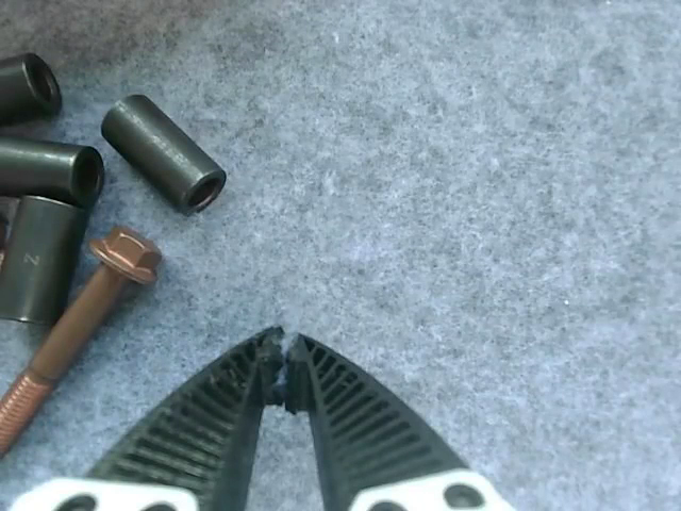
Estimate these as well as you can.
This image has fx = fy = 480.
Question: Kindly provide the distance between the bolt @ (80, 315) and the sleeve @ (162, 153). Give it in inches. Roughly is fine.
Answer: 2 inches

